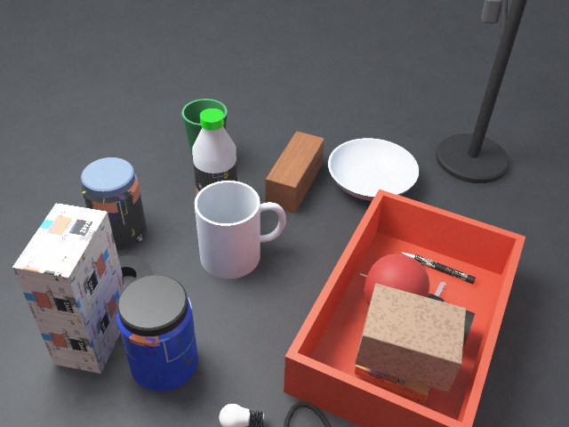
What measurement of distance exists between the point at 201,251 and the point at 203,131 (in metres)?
0.159

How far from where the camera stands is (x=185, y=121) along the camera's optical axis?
924mm

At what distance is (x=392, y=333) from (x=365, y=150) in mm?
421

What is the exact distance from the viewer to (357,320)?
79.4cm

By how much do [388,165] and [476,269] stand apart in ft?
0.762

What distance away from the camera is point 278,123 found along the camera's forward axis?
3.590ft

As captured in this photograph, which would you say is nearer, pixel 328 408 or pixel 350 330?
pixel 328 408

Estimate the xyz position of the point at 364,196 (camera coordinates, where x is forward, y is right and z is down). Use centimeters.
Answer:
(91.6, 11.8, -2.5)

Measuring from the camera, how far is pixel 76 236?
64.9 cm

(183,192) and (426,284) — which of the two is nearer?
(426,284)

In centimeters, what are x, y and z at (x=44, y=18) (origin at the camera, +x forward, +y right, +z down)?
(134.3, -51.7, -41.9)

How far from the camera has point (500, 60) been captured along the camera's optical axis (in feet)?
2.929

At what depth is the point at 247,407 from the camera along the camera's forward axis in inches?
27.87

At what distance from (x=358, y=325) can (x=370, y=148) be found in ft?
1.104

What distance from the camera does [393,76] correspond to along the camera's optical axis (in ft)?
3.970

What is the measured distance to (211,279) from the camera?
83.9 centimetres

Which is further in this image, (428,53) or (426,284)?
(428,53)
